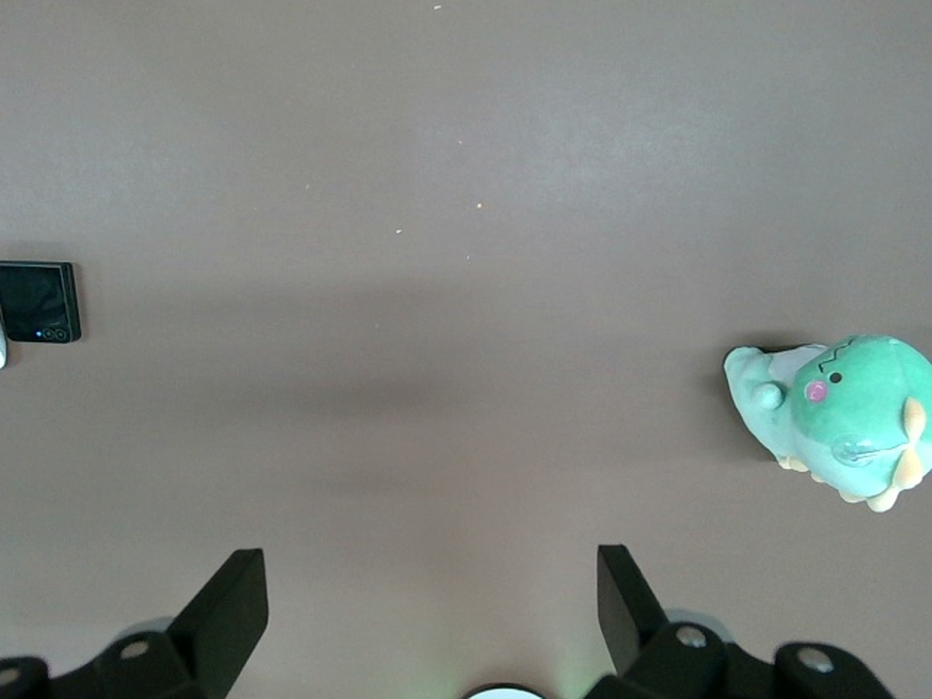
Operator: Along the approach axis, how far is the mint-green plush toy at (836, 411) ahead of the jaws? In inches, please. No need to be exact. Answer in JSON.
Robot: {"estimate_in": 10}
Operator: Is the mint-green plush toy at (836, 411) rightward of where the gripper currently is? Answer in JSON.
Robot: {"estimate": true}
